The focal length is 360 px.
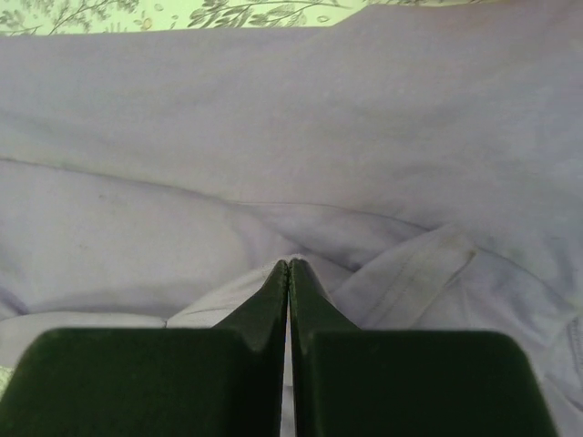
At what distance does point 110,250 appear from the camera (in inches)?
11.09

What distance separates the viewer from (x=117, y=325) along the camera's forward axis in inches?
10.87

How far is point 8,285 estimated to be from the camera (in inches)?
13.53

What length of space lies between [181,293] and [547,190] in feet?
0.742

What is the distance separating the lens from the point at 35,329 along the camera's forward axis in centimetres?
31.8

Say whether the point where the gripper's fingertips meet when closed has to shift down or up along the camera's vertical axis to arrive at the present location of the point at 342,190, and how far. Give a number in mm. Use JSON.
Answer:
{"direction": "up", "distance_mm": 37}

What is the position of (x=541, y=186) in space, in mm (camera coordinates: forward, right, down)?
(164, 116, -17)

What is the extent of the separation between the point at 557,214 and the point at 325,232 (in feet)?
0.367

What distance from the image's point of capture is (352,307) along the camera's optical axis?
19.1cm

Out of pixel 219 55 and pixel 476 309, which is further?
pixel 219 55

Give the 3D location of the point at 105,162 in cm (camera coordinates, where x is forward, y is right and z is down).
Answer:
(28.0, -14.7, -4.7)

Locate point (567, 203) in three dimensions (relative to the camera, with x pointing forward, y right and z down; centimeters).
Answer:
(16.0, 12.5, -0.9)

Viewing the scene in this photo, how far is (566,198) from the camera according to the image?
0.526 feet

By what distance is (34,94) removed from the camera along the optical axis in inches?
12.35

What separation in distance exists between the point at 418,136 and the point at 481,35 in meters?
0.054

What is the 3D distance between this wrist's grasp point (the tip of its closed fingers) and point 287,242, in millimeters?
71

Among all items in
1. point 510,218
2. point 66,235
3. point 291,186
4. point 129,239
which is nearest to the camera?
point 510,218

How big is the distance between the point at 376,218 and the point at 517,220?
67 millimetres

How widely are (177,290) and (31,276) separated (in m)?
0.173

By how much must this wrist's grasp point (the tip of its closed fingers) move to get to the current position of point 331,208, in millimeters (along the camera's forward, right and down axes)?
(59, 24, -27)

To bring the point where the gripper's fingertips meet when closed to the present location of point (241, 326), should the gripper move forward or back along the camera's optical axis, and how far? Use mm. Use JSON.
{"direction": "back", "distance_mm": 68}

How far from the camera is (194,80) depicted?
0.791ft

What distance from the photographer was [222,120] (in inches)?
9.20

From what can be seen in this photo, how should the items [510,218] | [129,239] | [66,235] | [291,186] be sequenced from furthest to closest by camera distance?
[66,235]
[129,239]
[291,186]
[510,218]

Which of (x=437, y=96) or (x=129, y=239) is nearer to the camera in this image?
(x=437, y=96)

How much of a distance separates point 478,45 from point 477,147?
0.050 meters

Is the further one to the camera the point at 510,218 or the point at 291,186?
the point at 291,186
